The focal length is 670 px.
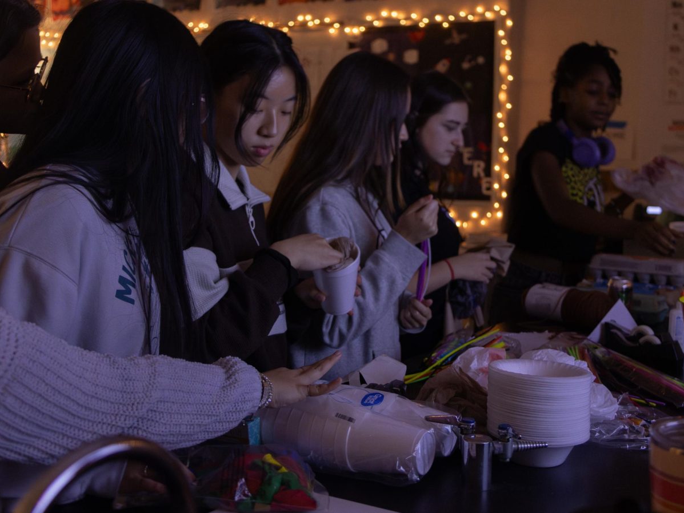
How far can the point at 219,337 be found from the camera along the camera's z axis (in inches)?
43.7

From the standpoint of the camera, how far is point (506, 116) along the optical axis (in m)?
3.87

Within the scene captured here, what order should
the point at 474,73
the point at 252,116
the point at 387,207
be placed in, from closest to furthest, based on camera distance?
the point at 252,116
the point at 387,207
the point at 474,73

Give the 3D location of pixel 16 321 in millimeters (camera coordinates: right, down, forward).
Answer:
(-301, 60, 623)

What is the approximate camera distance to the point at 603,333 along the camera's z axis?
1660 millimetres

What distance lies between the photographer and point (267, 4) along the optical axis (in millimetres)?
4309

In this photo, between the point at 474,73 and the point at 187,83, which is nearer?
the point at 187,83

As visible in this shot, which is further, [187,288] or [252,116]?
[252,116]

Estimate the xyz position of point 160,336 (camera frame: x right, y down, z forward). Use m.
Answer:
(-0.26, 0.12, 0.98)

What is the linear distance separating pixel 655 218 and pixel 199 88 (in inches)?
108

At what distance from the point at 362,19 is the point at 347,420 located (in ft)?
11.8

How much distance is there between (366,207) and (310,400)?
0.94 m

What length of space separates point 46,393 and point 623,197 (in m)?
3.35

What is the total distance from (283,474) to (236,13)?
382 cm

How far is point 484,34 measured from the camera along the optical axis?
3.83 m

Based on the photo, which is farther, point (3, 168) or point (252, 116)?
point (252, 116)

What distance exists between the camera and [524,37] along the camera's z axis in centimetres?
402

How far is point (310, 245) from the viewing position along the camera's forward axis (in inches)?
52.5

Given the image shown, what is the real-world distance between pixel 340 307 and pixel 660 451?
2.80 feet

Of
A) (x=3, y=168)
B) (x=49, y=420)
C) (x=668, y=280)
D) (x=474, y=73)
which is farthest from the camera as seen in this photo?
(x=474, y=73)

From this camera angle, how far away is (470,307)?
2236 millimetres

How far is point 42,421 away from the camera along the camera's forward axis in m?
0.66

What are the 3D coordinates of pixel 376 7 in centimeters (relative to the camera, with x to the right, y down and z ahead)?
(21, -150, 406)
